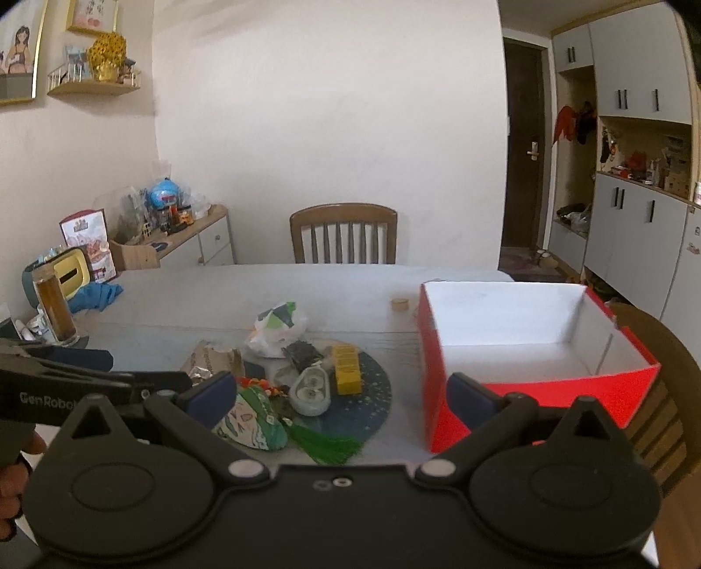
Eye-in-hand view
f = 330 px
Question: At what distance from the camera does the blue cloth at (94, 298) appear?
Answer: About 26.5 in.

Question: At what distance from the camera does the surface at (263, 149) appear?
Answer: About 51.9 in.

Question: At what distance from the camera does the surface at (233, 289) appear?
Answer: About 28.7 in.

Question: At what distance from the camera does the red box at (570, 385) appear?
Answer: About 9.8 in.

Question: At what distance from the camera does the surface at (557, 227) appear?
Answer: About 103.0 in.

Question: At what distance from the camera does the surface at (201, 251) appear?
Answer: About 48.3 in.

